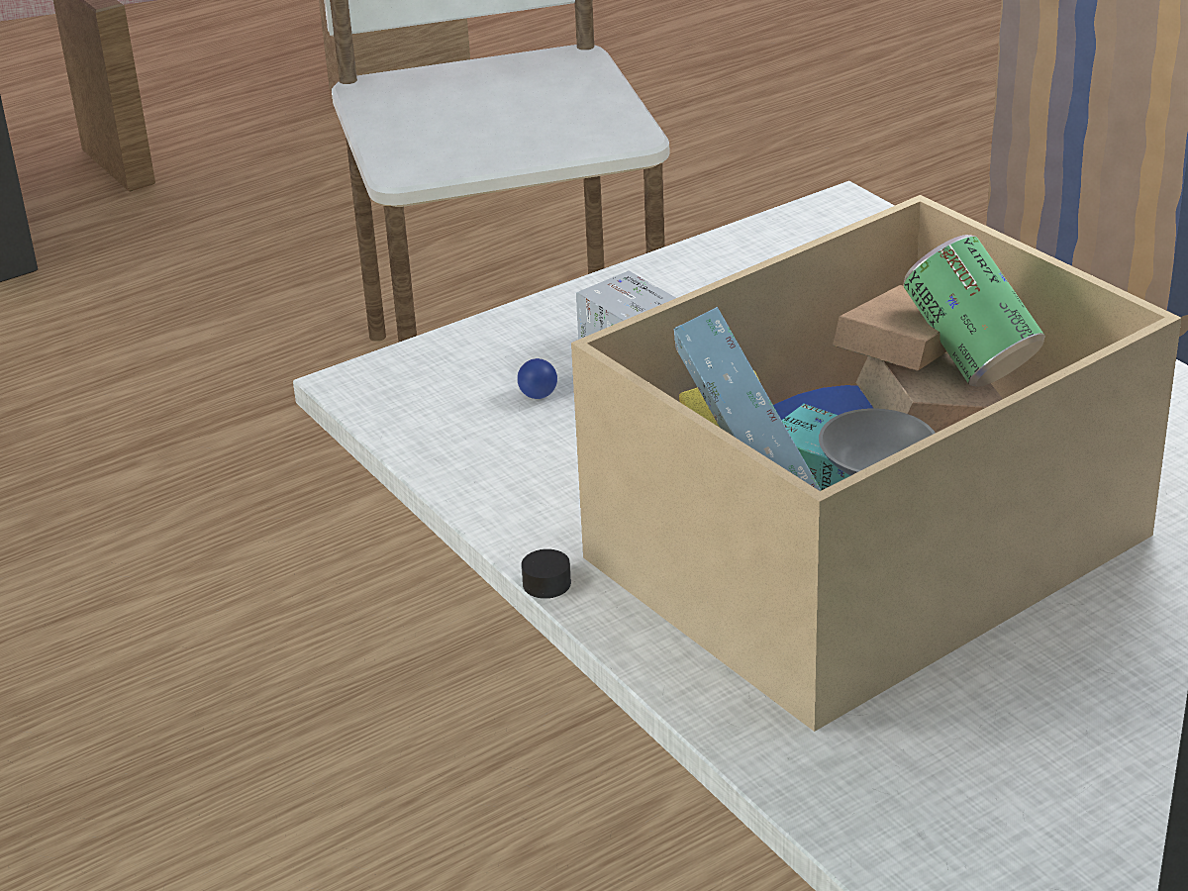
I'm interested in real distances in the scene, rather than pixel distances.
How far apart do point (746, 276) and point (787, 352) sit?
107 millimetres

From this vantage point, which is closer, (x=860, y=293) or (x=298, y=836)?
(x=860, y=293)

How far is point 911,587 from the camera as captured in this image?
1623 millimetres

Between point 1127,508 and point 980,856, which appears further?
point 1127,508

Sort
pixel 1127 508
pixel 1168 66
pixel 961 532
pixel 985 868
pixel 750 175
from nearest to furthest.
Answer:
pixel 985 868 → pixel 961 532 → pixel 1127 508 → pixel 1168 66 → pixel 750 175

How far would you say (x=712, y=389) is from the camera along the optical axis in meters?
1.648

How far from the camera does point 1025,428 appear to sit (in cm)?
162.6

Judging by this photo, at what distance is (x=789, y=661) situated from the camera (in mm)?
1616

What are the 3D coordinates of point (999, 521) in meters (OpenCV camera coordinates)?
(0.324, 0.061, 1.660)

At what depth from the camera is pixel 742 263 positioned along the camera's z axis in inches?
89.12

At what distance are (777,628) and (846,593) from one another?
2.73 inches

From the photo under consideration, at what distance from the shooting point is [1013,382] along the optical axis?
1880mm

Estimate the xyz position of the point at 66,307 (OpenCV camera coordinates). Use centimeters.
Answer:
(-91.3, -23.9, 359.5)

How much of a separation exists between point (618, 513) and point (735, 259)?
600 millimetres

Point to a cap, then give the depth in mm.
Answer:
(545, 573), 1774 mm

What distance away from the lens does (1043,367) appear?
1840mm

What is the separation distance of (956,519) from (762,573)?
160mm

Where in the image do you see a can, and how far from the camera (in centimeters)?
[973, 310], 170.9 centimeters

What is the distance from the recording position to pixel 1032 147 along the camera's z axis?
9.921 feet
